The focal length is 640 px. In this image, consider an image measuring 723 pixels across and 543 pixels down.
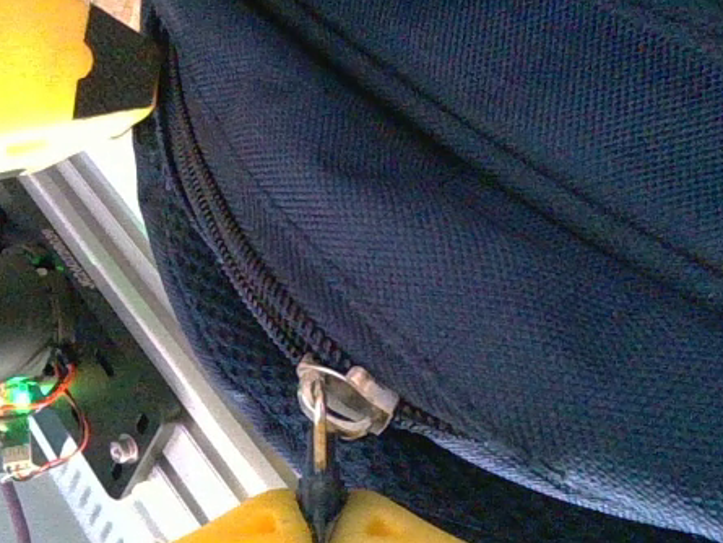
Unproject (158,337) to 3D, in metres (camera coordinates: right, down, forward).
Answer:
(-0.090, 0.029, 0.274)

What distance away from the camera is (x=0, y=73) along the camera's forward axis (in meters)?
0.117

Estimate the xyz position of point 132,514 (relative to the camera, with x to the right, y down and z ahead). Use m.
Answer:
(-0.111, 0.118, 0.297)

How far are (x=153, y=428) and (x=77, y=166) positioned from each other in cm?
13.1

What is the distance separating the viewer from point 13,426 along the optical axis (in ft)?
1.018

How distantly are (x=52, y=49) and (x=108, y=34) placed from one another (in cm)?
1.1

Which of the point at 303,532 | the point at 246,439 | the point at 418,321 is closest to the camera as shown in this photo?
the point at 303,532

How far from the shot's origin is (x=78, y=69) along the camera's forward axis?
12.2 centimetres

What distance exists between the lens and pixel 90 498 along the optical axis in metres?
0.318

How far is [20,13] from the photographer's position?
0.119 meters

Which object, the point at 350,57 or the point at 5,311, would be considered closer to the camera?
the point at 350,57

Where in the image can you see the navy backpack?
(530,153)

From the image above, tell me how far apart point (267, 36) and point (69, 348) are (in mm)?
230

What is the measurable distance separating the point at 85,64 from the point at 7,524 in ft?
1.199

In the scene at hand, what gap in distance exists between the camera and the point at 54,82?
0.120 metres

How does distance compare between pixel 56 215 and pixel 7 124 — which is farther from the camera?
pixel 56 215

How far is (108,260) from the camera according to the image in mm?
290

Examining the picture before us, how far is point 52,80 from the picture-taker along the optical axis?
0.394 feet
